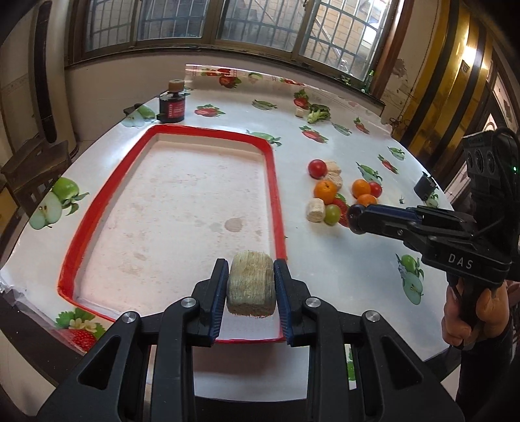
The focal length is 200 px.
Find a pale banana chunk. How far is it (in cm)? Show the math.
Location: (315, 207)
Endpoints: (315, 198), (315, 222)
Apparent size = 222 − 198 = 24 px
True size ≈ 3.2 cm
Depth = focal length × true size / apparent size = 200 × 3.2 / 24 = 26.7 cm
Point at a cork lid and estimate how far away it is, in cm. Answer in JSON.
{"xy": [175, 85], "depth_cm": 32.0}
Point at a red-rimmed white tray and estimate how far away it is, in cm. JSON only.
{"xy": [192, 197], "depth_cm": 24.3}
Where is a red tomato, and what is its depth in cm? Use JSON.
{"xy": [376, 189], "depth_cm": 32.2}
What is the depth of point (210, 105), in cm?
47.2
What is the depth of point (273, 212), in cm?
23.1
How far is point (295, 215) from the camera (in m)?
0.262
